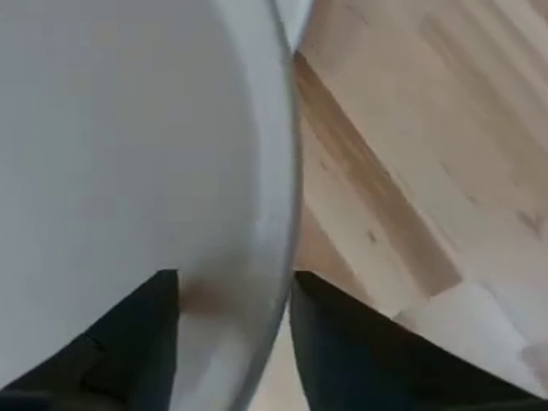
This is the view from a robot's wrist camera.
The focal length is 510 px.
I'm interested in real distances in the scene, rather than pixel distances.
Measure how far the spot at pixel (400, 257) and the spot at pixel (424, 11) are from each other.
Estimated: 11.9 cm.
What's the distance from my viewpoint to the spot at pixel (424, 11)?
24.7 cm, roughly.
How far away from the viewer does the spot at pixel (184, 49) sit?
About 10.7 cm from the camera.
Distance, the spot at pixel (10, 140) to the spot at pixel (537, 288)?
Straight line: 23.5 cm.
When you look at this picture and think about how far things are from the camera, which would you say is nearer, the spot at pixel (400, 257) or the spot at pixel (105, 70)?
The spot at pixel (105, 70) is in front.
Has the spot at pixel (55, 315) got more than 6 cm of space between it and the camera? True or false?
True
